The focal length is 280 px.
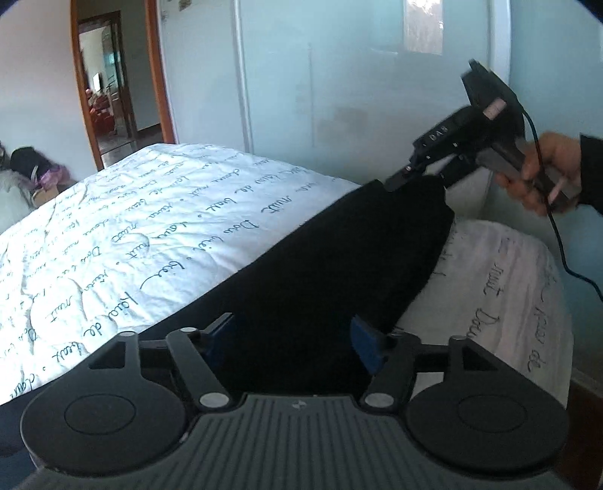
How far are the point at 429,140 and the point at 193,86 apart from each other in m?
1.210

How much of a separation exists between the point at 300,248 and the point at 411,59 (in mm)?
458

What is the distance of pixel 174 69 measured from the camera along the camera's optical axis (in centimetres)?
106.9

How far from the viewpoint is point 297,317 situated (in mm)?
199

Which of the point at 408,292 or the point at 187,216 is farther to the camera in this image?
the point at 187,216

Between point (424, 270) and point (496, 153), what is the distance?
4.99 inches

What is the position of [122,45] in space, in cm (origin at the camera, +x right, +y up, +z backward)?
(-215.2, 257.1, -218.5)

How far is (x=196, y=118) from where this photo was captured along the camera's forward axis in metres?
1.135

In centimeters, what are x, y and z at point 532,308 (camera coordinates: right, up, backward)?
(20.5, -4.7, -17.7)

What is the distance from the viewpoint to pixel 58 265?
26.4 cm

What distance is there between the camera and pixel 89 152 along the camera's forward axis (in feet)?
5.906

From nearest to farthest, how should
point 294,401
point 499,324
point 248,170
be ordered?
point 294,401 < point 499,324 < point 248,170

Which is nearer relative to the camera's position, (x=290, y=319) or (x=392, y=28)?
(x=290, y=319)

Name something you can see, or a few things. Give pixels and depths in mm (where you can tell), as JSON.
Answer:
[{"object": "frosted glass wardrobe door", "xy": [358, 87]}, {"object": "doorway", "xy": [109, 94], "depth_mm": 2669}]

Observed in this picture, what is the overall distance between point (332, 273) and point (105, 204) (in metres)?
0.389

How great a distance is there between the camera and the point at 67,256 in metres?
0.278

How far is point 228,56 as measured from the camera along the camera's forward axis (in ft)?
2.505

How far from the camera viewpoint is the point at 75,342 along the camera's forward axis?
0.182 metres
